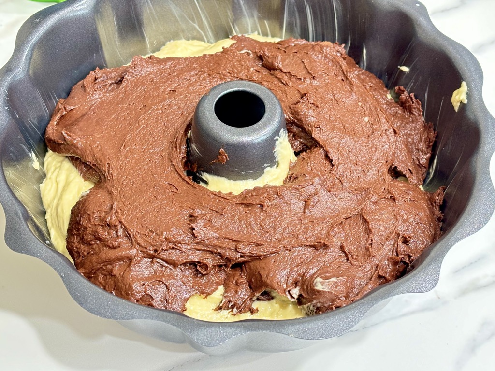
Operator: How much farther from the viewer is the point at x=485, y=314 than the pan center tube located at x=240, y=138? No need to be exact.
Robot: 49 millimetres
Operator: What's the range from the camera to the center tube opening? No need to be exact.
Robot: 351 millimetres
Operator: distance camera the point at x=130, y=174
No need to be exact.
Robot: 338 millimetres
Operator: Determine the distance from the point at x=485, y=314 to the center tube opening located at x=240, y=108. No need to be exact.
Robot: 172 millimetres
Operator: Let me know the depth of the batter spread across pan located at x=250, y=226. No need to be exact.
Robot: 326 millimetres
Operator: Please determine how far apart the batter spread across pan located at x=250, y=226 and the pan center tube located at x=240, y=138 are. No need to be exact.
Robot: 42 millimetres
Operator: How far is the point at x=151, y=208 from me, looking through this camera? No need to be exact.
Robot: 328 millimetres
